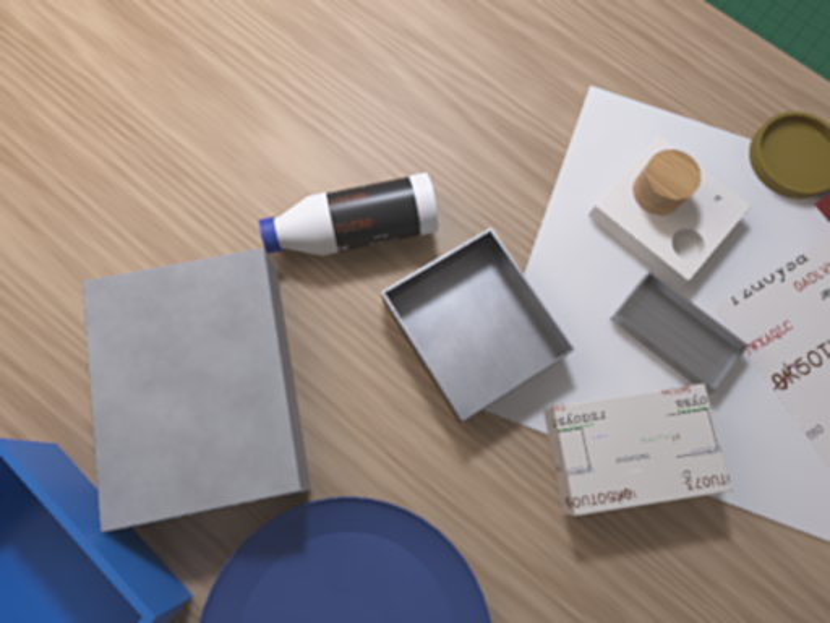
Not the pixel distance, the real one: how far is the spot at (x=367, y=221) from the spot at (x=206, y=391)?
18.4 centimeters
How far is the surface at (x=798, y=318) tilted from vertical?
90°
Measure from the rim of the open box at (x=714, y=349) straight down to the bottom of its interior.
1.5 centimeters
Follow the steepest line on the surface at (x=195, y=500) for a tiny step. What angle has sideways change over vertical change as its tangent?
90°
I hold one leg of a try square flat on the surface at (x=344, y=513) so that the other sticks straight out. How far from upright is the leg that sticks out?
23°
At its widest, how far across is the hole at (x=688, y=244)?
2.9 centimeters
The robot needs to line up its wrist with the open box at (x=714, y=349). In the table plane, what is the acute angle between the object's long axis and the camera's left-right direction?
40°
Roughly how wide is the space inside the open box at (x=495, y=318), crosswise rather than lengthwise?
10.5 centimeters
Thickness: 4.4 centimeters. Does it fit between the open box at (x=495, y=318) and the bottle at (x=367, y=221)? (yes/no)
no
